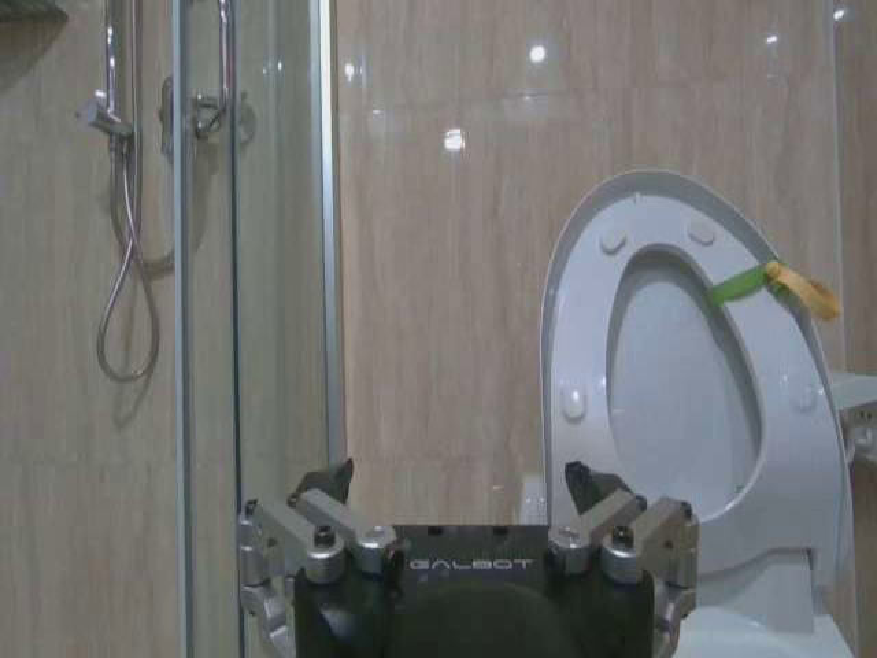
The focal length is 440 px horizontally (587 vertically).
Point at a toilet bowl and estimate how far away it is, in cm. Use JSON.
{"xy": [680, 394], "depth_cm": 66.5}
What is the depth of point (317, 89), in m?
1.013
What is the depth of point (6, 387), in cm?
106.9
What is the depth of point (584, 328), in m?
0.658
